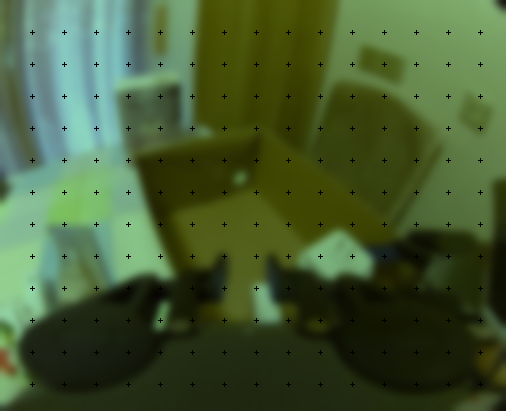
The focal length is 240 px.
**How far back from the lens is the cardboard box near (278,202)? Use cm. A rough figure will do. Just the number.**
41

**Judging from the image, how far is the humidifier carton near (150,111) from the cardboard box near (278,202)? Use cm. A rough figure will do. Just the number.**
31

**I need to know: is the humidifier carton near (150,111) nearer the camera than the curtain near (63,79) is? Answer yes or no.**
Yes.

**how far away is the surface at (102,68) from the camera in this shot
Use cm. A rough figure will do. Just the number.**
96

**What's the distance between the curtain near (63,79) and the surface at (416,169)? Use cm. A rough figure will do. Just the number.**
163

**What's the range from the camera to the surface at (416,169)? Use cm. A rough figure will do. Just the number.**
52

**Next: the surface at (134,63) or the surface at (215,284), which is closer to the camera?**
surface at (215,284)

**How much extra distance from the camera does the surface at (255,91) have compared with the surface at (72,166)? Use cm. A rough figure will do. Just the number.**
22

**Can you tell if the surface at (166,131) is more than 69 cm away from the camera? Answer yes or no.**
No.

